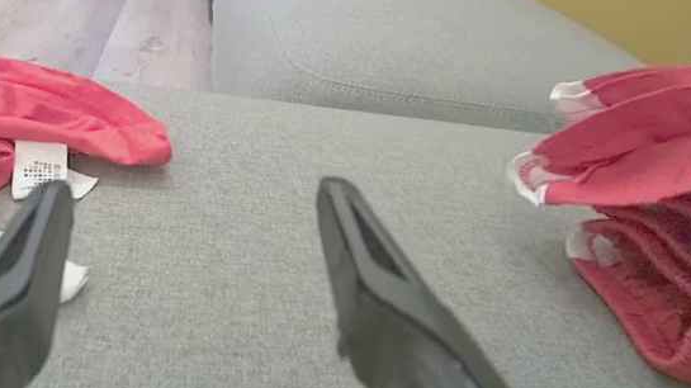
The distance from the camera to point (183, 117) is 14.9 inches.
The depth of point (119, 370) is 7.9 inches.
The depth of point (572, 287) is 12.4 inches.
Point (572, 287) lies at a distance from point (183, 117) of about 9.0 inches.
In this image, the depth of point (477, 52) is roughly 29.3 inches.
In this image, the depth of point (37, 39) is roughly 53.5 inches.
